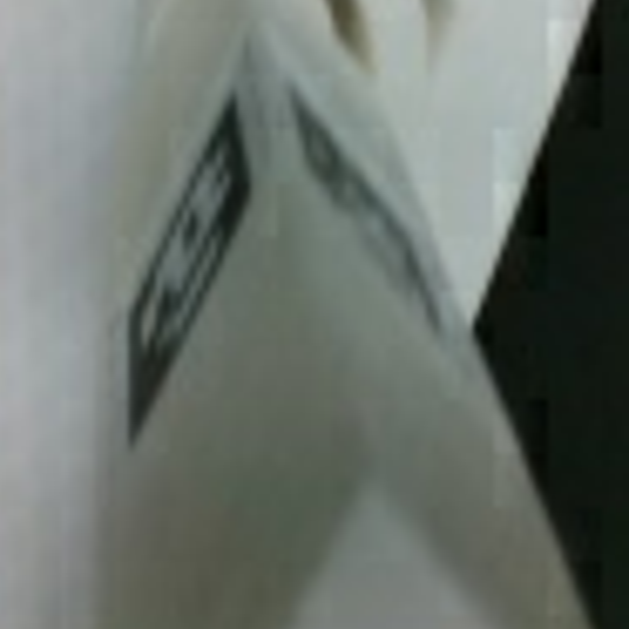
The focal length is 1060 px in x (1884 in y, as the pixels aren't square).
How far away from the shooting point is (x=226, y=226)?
0.108m

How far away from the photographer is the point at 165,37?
15.6 cm

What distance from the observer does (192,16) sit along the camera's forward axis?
0.145 m

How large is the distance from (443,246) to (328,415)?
0.108m

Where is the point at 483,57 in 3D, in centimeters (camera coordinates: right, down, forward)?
(2.8, -2.4, 17.4)

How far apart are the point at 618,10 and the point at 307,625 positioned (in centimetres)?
15.7

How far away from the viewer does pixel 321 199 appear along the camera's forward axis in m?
0.101

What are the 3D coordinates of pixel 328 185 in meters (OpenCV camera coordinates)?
(0.001, -0.007, 0.105)

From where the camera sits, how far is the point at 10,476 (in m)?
0.209

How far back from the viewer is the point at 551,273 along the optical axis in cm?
21.7

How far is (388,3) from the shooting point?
0.557 feet

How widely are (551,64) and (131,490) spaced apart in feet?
0.319

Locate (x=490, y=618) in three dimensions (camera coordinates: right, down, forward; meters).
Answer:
(0.012, 0.011, 0.071)

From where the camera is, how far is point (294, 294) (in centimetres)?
8.8

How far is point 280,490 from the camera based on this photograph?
3.03 inches
